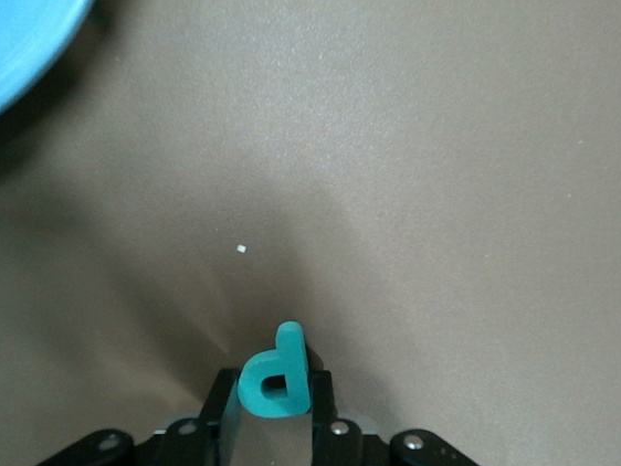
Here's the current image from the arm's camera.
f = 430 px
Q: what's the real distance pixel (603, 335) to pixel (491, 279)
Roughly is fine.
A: 52 mm.
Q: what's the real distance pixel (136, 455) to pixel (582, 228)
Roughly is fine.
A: 167 mm.
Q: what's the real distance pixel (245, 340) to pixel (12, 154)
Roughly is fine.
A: 102 mm.
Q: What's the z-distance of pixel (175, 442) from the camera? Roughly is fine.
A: 111 mm.
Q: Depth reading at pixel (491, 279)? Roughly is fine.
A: 160 mm.
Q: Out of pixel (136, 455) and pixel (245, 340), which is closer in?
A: Pixel (136, 455).
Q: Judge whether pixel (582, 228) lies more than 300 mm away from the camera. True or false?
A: False.
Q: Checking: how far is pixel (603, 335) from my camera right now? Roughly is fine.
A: 166 mm.
